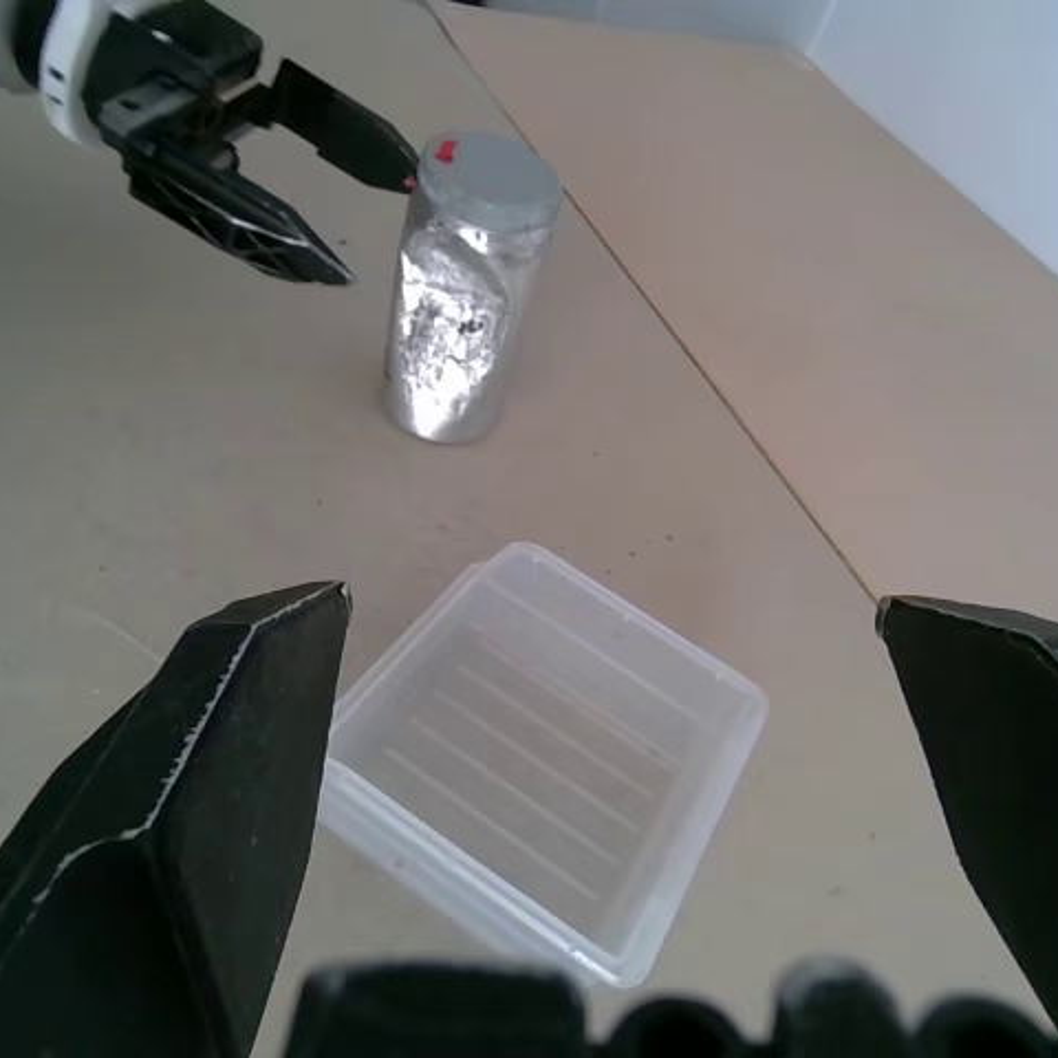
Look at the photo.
**gripper aperture needed for the lid at 536,759? Roughly is fine. Write numbers in words.**
Four inches.

